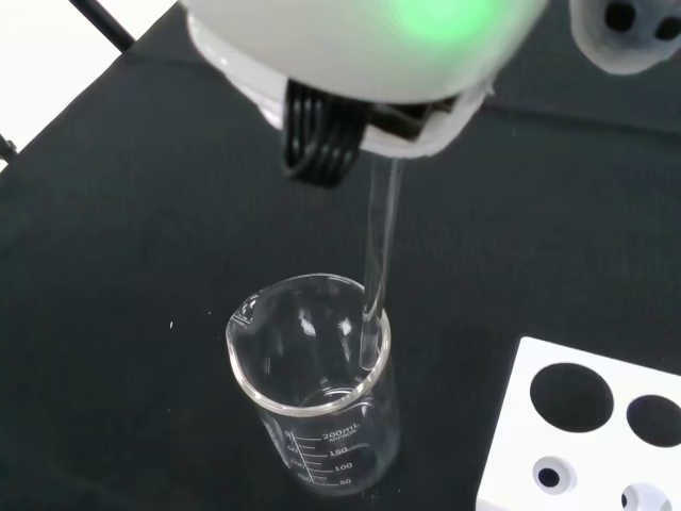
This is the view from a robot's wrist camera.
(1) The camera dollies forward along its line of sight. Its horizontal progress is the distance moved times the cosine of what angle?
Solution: approximately 49°
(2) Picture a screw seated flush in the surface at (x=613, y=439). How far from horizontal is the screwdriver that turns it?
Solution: approximately 89°
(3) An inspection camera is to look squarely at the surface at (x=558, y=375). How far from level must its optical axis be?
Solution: approximately 47°
